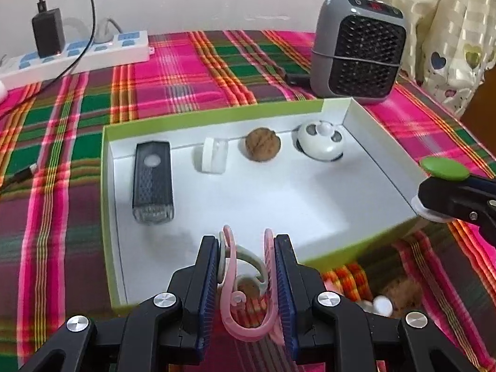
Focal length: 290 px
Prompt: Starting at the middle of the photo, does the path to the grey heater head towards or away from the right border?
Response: towards

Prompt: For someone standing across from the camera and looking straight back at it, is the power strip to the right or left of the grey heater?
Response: right

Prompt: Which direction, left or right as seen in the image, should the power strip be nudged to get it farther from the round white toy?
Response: left

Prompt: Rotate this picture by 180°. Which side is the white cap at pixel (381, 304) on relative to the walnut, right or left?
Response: left

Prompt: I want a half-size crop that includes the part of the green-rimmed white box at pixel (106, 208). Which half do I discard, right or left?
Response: right

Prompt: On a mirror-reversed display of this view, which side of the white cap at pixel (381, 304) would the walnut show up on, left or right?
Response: right

